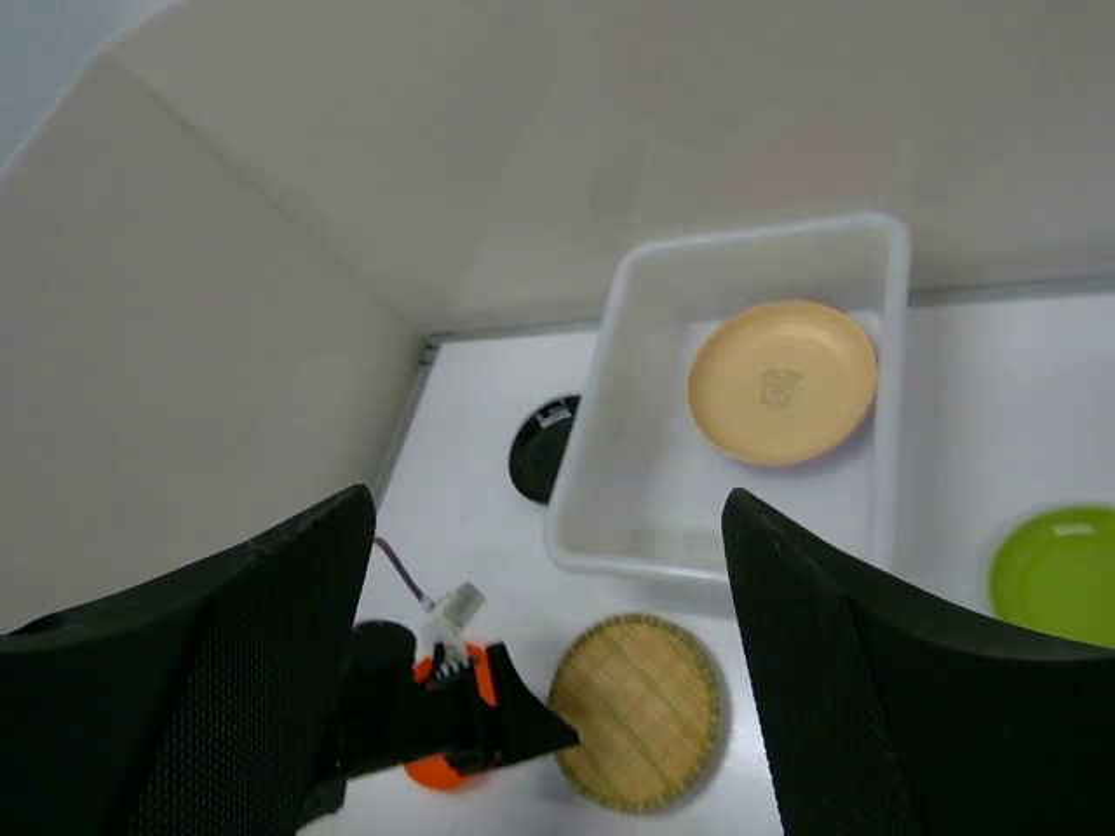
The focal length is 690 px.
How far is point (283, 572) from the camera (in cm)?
10.3
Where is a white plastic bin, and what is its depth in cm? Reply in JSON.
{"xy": [640, 492], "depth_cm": 76.6}
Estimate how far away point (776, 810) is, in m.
0.572
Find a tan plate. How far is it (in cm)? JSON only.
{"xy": [784, 378], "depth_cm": 75.0}
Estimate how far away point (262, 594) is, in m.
0.096
